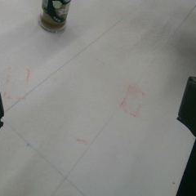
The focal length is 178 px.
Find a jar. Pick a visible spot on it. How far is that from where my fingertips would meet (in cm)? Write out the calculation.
Where the fingertips would meet: at (87, 90), depth ≈ 10.8 cm
Jar: at (53, 15), depth ≈ 23.6 cm
Ahead = object depth - fingertip depth = 23.6 - 10.8 = 12.8 cm
Right of the fingertips ≈ -4.0 cm
Down from the fingertips ≈ -10.6 cm
Distance = √(ahead² + right² + down²) = √(12.8² + (-4.0)² + (-10.6)²) = 17.1 cm
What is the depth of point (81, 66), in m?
0.247
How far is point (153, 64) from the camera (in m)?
0.292
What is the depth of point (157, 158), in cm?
21.1
